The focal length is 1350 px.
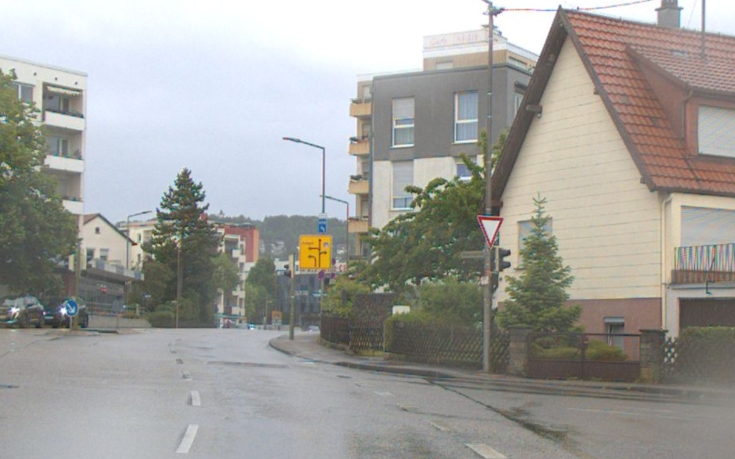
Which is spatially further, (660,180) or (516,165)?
(516,165)

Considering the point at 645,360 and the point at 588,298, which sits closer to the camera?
the point at 645,360

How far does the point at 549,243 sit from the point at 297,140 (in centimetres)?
3156

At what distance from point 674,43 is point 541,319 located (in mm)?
9750

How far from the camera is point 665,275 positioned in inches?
1284

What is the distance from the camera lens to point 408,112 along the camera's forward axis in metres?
64.9

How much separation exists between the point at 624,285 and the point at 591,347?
283cm

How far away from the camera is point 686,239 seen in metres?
32.7

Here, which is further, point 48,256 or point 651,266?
point 48,256

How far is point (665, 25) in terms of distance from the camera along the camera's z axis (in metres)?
37.8

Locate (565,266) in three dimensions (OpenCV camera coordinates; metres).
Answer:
(4.76, 0.85, 32.36)

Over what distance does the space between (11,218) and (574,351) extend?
4752 cm

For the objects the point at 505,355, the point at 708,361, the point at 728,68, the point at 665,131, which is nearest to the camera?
the point at 708,361

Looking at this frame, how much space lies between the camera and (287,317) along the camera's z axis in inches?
2453

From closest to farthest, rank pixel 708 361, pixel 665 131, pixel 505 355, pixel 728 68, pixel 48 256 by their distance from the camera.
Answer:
pixel 708 361 < pixel 505 355 < pixel 665 131 < pixel 728 68 < pixel 48 256

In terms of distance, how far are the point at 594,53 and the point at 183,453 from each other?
24.0m

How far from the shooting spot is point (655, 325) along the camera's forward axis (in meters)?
32.7

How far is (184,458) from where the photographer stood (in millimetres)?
13128

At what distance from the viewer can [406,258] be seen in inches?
1650

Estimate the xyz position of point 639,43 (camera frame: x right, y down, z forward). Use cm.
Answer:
(732, -474, 3632)

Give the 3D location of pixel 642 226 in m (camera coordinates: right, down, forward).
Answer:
(6.81, -0.08, 33.33)

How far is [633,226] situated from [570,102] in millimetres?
4284

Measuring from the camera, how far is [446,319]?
35823 mm
